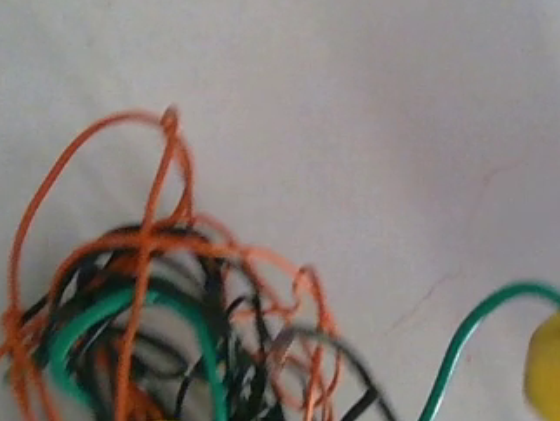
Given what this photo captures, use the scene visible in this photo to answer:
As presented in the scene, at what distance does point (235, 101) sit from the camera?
0.720ft

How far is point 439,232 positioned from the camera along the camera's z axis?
265mm

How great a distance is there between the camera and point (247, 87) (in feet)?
0.729

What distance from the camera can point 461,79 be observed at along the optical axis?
28.0cm

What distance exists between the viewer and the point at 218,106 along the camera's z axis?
21.6 centimetres

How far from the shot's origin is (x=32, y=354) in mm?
173

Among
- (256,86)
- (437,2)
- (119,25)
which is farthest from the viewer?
(437,2)

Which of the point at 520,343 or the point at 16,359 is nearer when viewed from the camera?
the point at 16,359

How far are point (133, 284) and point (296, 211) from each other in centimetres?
7.4

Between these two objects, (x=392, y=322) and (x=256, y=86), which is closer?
(x=256, y=86)

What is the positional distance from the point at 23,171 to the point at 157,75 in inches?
1.84

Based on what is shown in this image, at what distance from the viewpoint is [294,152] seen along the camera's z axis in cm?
23.0

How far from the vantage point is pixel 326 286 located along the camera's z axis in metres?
0.232

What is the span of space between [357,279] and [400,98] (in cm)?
7.3

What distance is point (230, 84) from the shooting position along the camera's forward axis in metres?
0.219

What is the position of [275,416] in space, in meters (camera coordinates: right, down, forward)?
(-0.001, 0.056, 0.189)

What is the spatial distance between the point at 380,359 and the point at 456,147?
0.306 ft

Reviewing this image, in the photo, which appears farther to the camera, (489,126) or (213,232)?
(489,126)

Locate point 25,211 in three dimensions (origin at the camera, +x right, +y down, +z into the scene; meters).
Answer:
(-0.063, 0.000, 0.183)

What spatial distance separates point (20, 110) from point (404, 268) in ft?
0.457

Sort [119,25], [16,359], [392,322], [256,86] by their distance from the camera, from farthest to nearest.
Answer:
[392,322]
[256,86]
[119,25]
[16,359]

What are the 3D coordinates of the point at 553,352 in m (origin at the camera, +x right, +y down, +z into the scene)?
(0.054, 0.028, 0.129)
